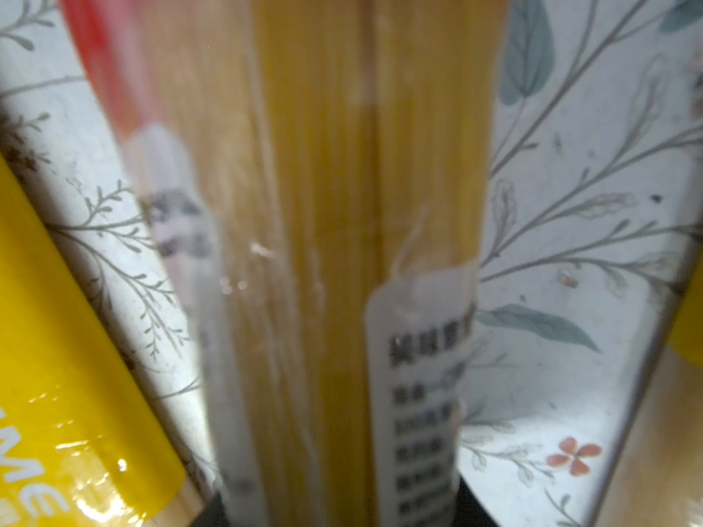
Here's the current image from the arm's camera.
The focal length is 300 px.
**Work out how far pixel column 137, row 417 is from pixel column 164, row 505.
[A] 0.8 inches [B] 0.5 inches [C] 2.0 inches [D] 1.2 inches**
D

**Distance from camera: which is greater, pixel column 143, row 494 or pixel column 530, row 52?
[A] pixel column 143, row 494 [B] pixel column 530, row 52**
A

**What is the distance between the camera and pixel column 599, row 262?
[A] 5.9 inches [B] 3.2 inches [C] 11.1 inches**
B

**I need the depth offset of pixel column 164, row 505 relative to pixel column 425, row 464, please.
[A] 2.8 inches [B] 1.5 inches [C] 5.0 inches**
B

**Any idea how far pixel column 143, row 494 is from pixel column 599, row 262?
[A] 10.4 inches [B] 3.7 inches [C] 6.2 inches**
C

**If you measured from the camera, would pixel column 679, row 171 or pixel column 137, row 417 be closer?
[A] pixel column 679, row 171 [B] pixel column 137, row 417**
A

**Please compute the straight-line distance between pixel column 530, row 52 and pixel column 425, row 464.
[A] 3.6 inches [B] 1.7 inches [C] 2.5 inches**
A

